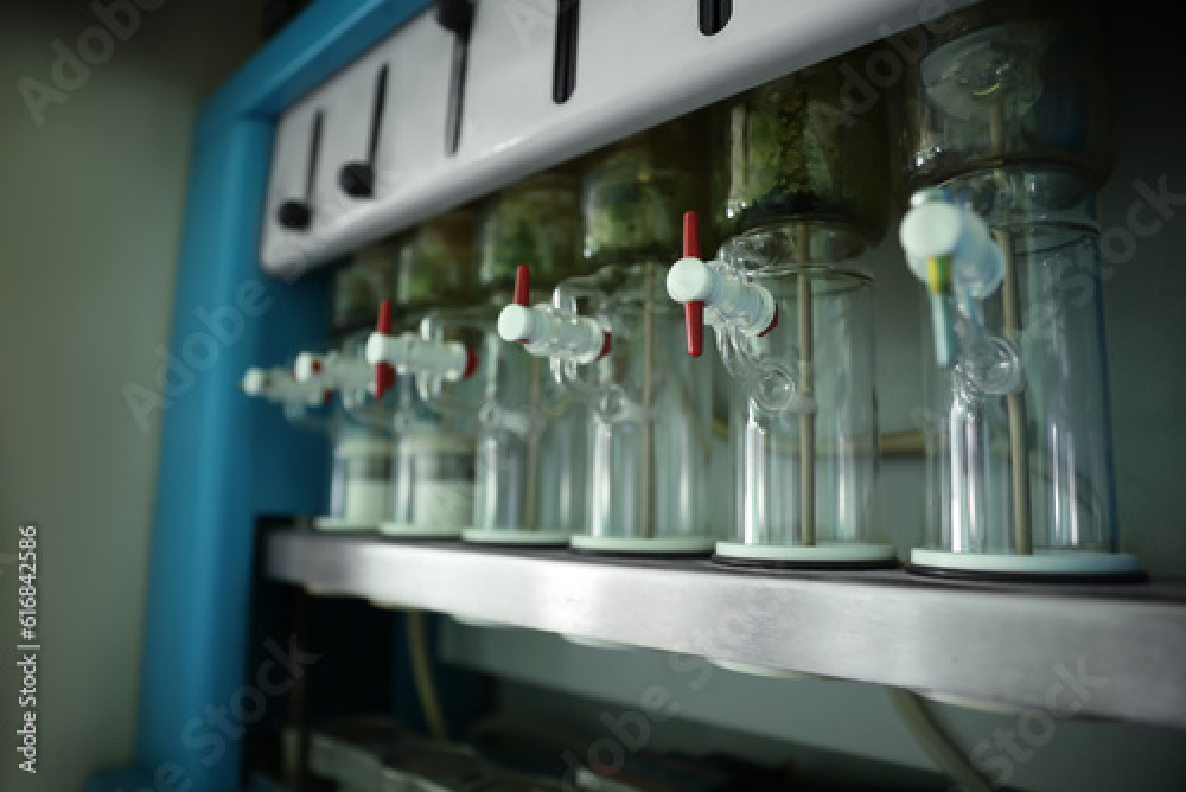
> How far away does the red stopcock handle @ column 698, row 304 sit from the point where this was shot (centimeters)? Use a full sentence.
The image puts the red stopcock handle @ column 698, row 304 at a depth of 31.0 centimetres.
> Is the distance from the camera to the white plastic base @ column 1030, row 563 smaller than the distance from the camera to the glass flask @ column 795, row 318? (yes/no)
yes
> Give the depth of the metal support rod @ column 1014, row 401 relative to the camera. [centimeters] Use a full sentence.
The camera is separated from the metal support rod @ column 1014, row 401 by 30.1 centimetres.
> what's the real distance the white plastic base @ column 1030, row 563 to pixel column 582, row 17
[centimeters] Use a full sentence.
The 3D distance between the white plastic base @ column 1030, row 563 and pixel column 582, row 17 comes to 24.6 centimetres.
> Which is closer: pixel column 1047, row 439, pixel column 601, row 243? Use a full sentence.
In the comparison between pixel column 1047, row 439 and pixel column 601, row 243, the closer to the camera is pixel column 1047, row 439.
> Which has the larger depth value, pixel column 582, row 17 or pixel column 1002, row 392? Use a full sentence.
For pixel column 582, row 17 versus pixel column 1002, row 392, the deeper object is pixel column 582, row 17.
